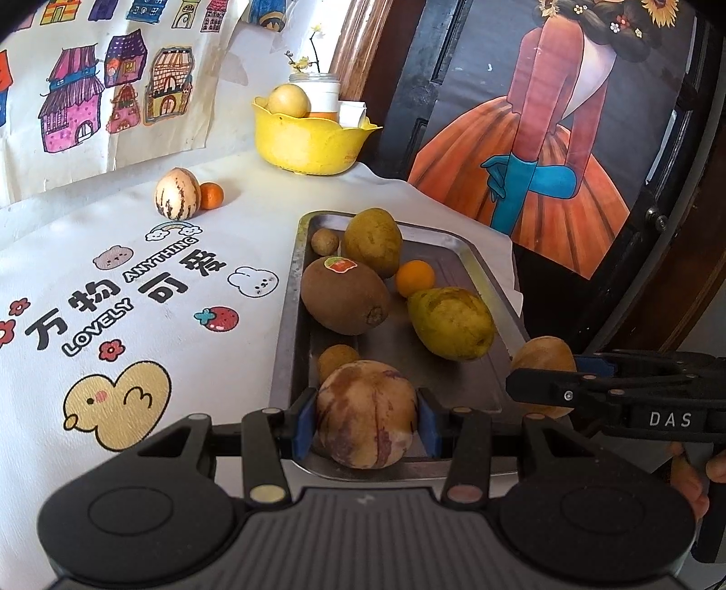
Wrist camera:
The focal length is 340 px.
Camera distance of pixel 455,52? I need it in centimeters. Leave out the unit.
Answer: 58.9
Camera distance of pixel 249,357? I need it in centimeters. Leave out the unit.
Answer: 20.0
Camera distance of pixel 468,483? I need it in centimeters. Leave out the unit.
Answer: 6.3
